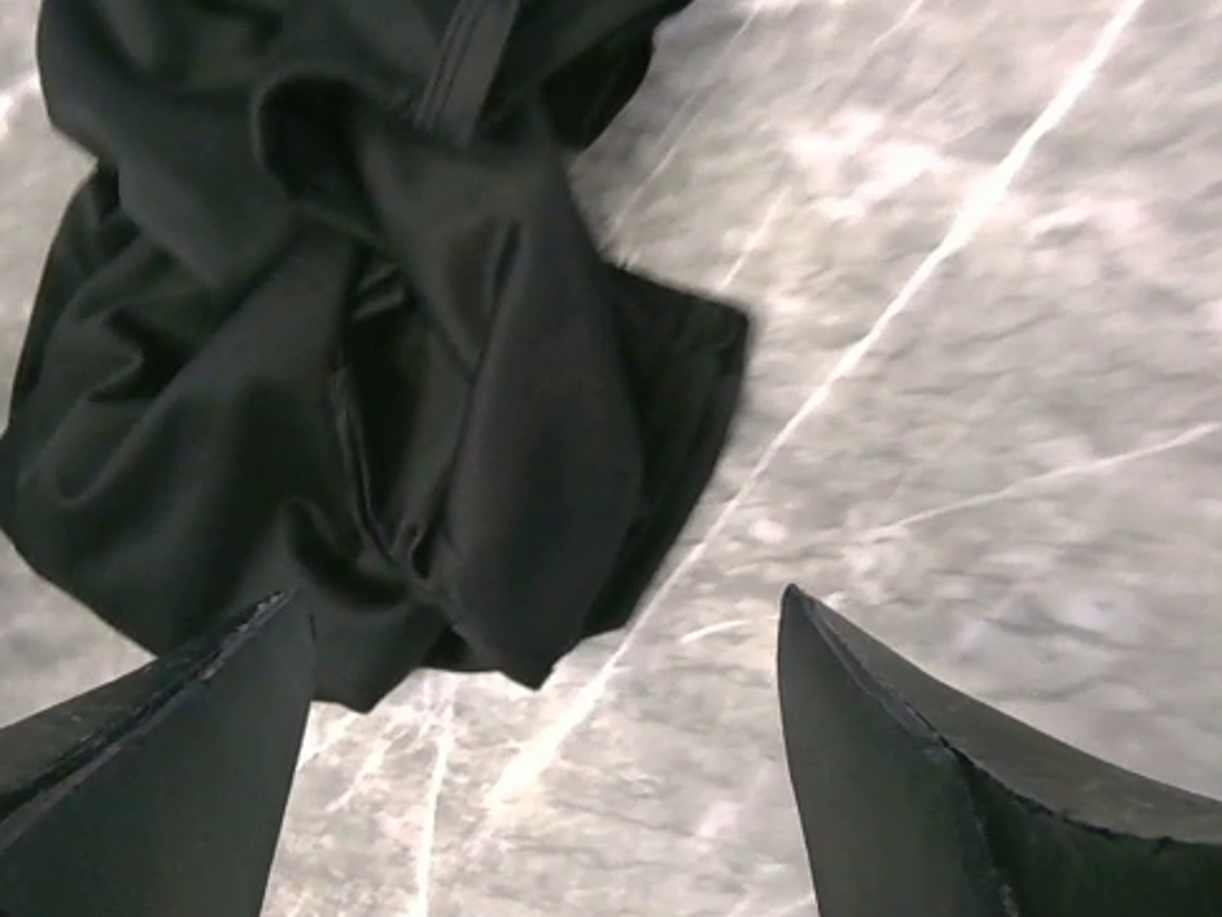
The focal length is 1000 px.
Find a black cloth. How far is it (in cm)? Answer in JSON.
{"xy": [339, 359], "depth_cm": 23.9}
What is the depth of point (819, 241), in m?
0.270
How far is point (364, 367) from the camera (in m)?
0.242
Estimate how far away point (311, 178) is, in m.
0.224
